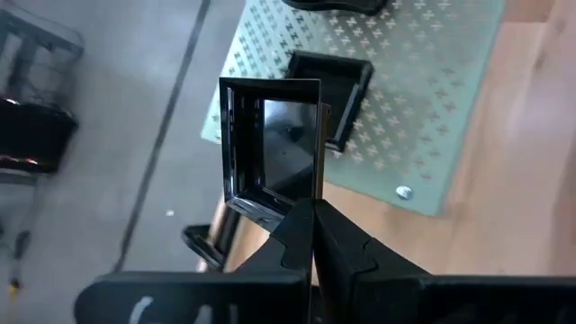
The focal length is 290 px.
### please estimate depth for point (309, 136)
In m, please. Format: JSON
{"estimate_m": 0.135}

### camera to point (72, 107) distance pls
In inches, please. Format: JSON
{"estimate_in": 93.6}

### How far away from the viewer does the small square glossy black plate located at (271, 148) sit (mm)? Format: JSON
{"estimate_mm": 154}

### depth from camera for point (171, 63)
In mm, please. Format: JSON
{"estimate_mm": 1894}

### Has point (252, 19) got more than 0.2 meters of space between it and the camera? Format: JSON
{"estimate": true}

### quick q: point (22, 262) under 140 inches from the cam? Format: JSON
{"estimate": true}

